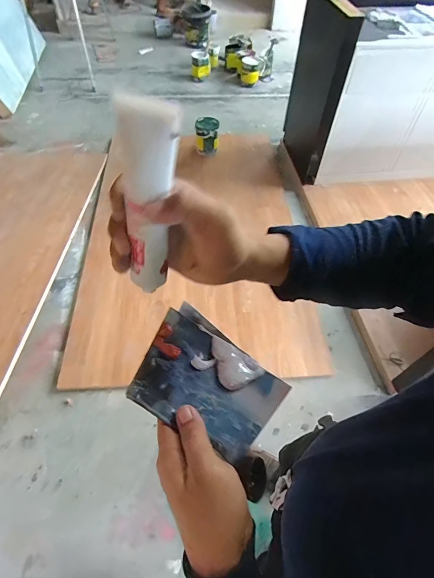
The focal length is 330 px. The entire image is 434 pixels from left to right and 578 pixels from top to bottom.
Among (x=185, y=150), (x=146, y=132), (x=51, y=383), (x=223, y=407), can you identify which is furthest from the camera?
(x=185, y=150)

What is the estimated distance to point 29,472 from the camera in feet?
3.906

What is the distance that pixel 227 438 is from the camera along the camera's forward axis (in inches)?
11.98

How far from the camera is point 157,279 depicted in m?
0.313

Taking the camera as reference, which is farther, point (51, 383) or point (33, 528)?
point (51, 383)

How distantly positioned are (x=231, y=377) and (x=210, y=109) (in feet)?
8.580

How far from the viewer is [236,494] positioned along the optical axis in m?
0.255

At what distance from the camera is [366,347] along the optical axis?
4.691 ft

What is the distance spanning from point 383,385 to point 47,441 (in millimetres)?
1381

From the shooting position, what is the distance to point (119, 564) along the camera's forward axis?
1084 mm

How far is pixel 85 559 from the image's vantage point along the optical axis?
1.067 meters

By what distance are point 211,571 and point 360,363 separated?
137.2 centimetres

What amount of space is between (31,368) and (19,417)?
0.186 m

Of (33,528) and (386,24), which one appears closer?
(33,528)

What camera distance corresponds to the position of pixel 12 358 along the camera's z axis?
1.253m

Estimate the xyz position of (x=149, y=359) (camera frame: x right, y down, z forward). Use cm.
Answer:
(-6.6, 6.9, 32.4)

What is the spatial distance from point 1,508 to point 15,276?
0.906 metres

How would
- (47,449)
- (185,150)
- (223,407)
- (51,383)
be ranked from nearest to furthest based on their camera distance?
(223,407) → (47,449) → (51,383) → (185,150)

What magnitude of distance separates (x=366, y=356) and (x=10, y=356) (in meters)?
1.446

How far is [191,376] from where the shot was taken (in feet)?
1.077

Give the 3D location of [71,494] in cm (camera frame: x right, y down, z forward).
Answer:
(-51.2, 72.6, 116.7)

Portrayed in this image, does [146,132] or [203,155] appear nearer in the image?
[146,132]

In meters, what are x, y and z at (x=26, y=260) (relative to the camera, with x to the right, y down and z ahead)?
(-0.905, -0.137, 1.578)
